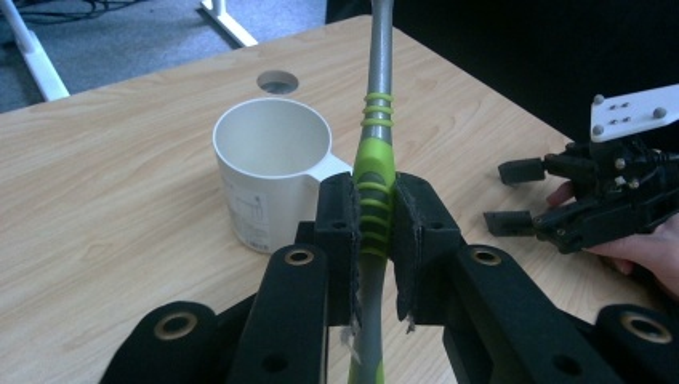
(1) I'm checking: the surface at (x=434, y=31) further than 60 cm from the camera?
Solution: yep
(2) For this image, is the surface at (x=450, y=186) less than 20 cm away from the camera?
Solution: nope
(3) Which is nearest the camera out of the surface at (x=364, y=285) and the surface at (x=93, y=82)?
Solution: the surface at (x=364, y=285)
